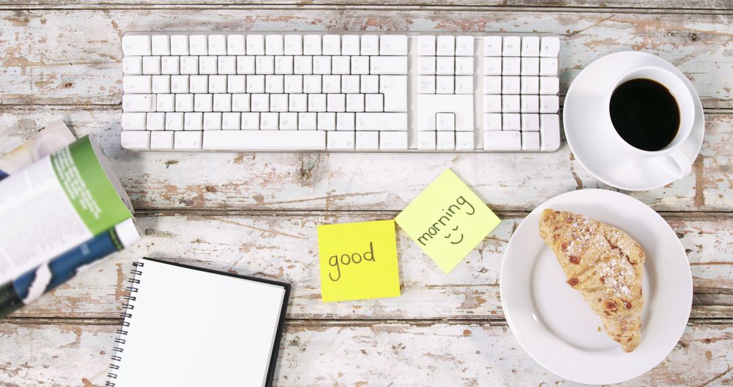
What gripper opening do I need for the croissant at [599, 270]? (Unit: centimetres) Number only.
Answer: 7
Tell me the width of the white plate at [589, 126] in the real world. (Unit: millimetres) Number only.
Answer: 138
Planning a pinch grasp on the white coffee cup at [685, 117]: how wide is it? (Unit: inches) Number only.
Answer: 3
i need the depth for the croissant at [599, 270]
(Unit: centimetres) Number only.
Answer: 52
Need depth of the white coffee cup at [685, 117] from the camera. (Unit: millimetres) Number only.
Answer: 512
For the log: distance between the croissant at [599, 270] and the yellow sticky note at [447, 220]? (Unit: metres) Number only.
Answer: 0.15
